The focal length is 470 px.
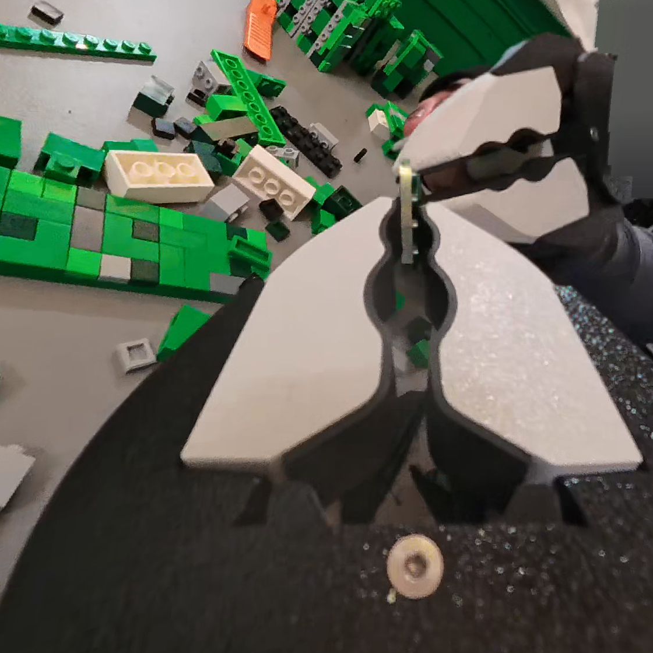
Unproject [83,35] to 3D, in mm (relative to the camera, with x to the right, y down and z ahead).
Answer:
(-98, -121, 194)

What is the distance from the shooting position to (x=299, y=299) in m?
0.09

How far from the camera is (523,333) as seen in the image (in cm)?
8.0

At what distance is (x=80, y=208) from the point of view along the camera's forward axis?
0.15m

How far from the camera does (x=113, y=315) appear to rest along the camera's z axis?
152mm

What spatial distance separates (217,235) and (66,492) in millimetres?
121

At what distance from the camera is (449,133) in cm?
14.1

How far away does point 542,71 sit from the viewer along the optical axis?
0.16 m

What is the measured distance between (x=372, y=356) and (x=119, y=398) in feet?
0.29

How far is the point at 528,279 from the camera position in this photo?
0.297 ft

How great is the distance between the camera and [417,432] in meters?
0.20

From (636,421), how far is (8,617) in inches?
3.10

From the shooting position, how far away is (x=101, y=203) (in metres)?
0.16

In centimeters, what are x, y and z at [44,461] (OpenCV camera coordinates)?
(-6.1, 2.7, 12.8)

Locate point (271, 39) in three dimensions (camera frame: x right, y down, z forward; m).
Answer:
(-0.036, -0.194, 0.295)

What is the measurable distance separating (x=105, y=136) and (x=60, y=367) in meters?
0.09

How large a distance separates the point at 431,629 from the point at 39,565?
0.146ft
